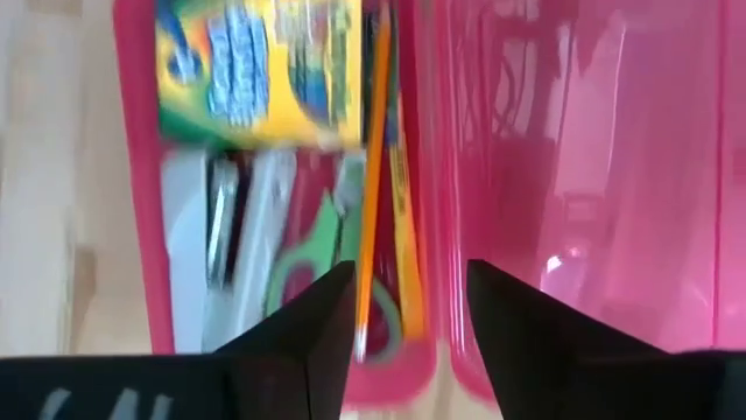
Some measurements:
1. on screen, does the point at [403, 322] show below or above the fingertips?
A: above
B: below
B
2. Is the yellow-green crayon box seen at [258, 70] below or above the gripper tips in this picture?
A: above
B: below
A
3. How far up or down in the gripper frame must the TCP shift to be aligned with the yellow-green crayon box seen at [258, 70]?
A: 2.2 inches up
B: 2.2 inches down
A
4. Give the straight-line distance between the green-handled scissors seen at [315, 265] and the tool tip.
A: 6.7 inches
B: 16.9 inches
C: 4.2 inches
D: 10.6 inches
C
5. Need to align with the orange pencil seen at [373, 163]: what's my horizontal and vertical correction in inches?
0.6 inches to the left, 0.4 inches up
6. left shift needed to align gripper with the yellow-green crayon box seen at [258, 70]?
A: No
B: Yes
B
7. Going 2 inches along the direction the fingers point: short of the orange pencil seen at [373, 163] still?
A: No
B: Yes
B
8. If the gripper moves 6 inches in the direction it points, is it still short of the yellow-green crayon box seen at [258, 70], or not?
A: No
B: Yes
A
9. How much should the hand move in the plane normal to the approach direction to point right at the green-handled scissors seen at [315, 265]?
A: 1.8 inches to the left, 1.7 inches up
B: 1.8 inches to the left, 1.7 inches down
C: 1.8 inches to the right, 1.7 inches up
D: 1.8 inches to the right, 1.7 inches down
B
